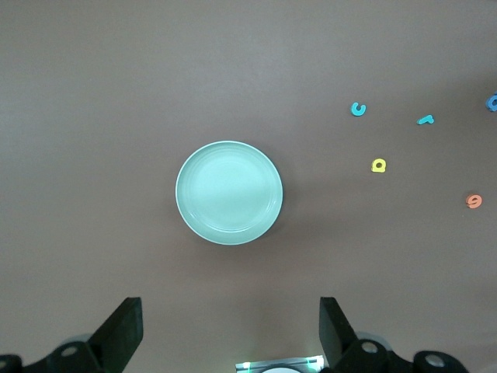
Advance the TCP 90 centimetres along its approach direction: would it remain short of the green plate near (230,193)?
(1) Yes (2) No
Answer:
(2)
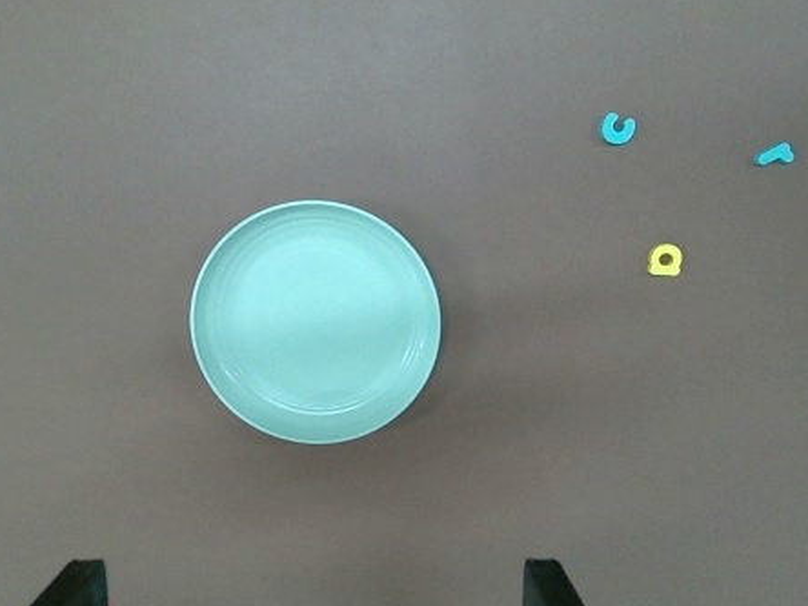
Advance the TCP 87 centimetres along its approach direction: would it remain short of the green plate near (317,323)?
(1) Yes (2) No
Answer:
(2)
